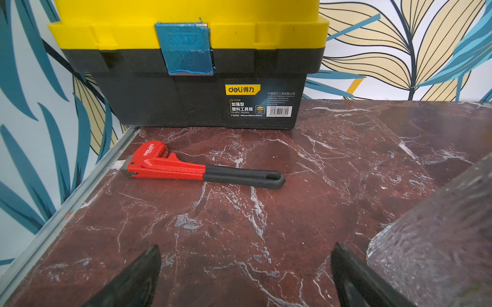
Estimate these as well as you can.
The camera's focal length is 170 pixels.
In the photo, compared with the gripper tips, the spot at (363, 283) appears lower.
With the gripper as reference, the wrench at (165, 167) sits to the left.
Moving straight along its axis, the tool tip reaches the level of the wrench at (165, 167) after 5.7 inches.
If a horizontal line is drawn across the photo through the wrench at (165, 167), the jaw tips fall below it.
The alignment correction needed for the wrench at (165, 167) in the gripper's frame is 4.4 inches to the left and 1.5 inches down.
